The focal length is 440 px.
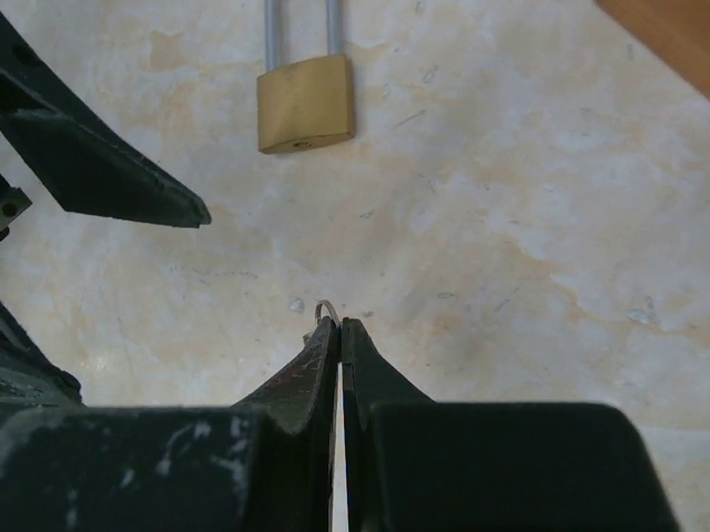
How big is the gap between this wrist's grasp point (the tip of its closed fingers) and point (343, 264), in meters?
0.10

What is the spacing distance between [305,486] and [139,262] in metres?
0.28

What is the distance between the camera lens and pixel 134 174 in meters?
0.16

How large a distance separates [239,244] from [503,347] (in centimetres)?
16.3

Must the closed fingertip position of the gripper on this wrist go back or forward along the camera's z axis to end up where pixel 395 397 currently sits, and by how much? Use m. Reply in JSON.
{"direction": "back", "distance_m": 0.067}

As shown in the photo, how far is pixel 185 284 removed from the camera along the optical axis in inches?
11.08

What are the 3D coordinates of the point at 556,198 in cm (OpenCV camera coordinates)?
(9.5, -3.3, 20.3)

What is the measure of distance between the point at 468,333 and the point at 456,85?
0.13 meters

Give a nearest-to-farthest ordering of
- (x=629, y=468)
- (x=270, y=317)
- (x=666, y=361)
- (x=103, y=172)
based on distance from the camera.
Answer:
(x=629, y=468), (x=103, y=172), (x=666, y=361), (x=270, y=317)

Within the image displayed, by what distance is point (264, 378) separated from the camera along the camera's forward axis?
0.845ft

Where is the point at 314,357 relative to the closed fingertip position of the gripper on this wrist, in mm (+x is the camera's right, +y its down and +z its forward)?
(-6, 1, -45)

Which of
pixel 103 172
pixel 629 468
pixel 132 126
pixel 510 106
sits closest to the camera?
pixel 629 468

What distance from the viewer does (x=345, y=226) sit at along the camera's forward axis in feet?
0.79

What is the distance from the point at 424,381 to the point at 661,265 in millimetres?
120

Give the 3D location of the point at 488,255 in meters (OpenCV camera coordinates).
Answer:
(0.066, -0.007, 0.213)

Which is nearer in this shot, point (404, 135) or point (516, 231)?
point (516, 231)

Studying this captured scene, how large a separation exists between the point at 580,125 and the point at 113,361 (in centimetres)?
32.1

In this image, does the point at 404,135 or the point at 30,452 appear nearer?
the point at 30,452

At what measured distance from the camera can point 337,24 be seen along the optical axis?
24.6 cm

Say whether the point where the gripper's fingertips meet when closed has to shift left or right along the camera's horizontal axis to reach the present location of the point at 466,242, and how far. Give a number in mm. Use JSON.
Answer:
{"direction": "right", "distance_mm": 59}

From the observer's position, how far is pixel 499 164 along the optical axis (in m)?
0.21

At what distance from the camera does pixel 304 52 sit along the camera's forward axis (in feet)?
0.84

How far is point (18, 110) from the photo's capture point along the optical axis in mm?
151

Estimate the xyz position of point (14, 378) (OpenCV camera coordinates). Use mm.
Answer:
(-89, 29, 113)

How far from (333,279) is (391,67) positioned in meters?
0.12

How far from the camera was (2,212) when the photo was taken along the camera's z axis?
0.579 feet

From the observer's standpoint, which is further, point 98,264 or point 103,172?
point 98,264
